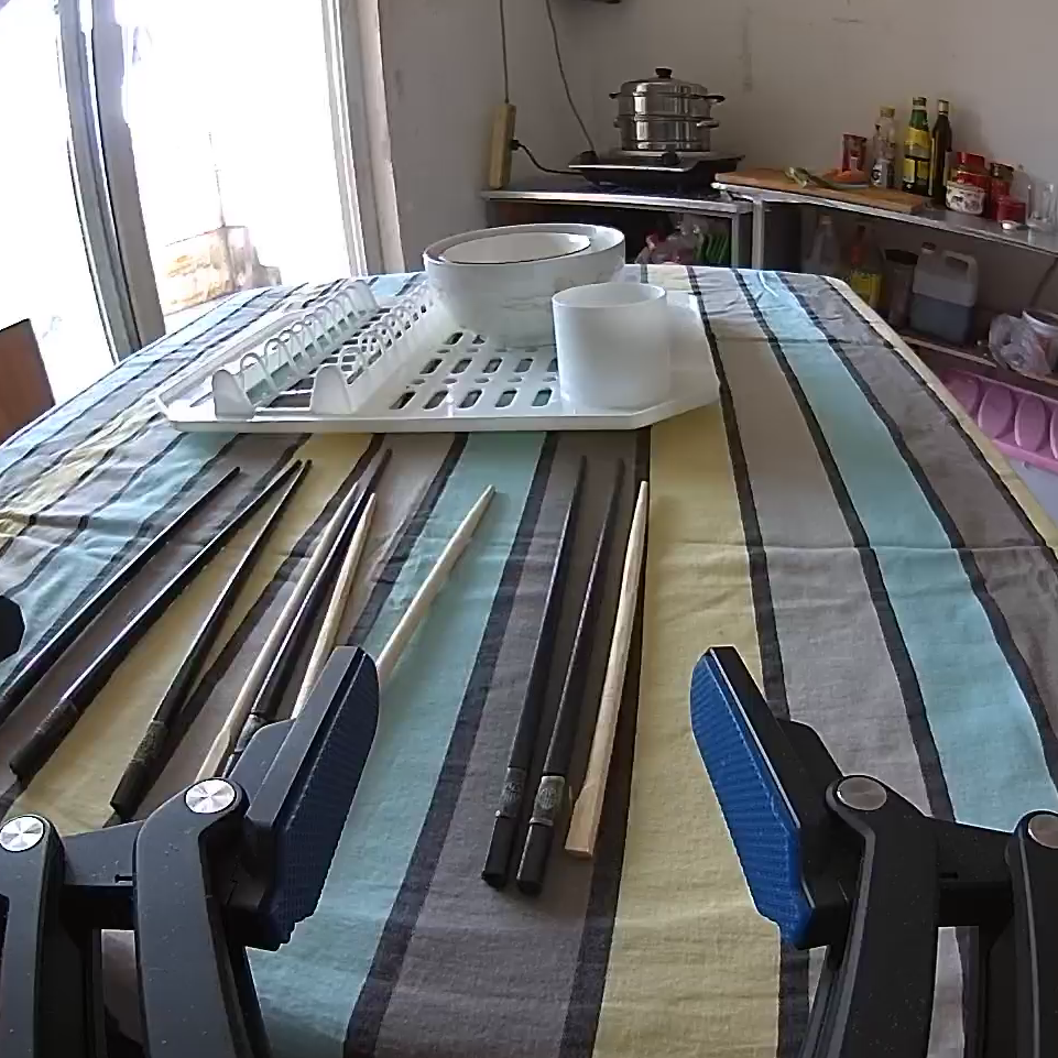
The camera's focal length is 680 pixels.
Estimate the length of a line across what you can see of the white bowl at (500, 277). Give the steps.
Actual span ≈ 12.8 cm
Opposite edges: (436, 294), (611, 278)
Span in pixels = √((611 − 436)² + (294 − 278)²) = 176 px
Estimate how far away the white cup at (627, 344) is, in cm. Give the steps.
Actual span ≈ 6.4 cm
Opposite edges: (557, 350), (668, 342)
Span in pixels = √((668 − 557)² + (350 − 342)²) = 111 px
Distance = focal length × actual span ÷ span in pixels = 680 × 6.4 ÷ 111 = 39.2 cm
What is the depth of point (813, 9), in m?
1.315
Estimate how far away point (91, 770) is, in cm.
19.2
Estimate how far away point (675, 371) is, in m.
0.422
